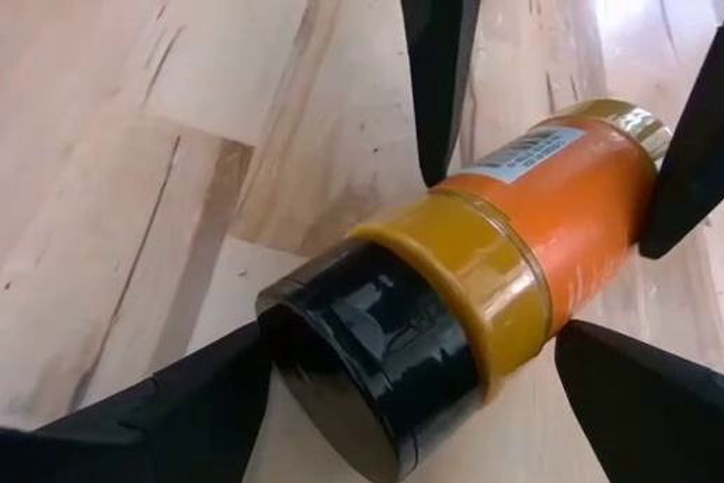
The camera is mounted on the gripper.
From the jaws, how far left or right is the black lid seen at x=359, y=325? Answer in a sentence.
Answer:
The horizontal offset in the image from the tool tip to the black lid seen at x=359, y=325 is 1.2 centimeters to the left.
